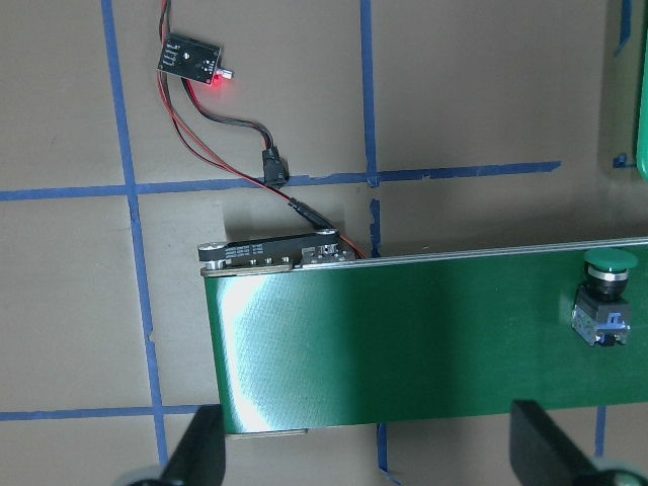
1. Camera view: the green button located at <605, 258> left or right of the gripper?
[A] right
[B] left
A
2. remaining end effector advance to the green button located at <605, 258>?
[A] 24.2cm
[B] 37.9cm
A
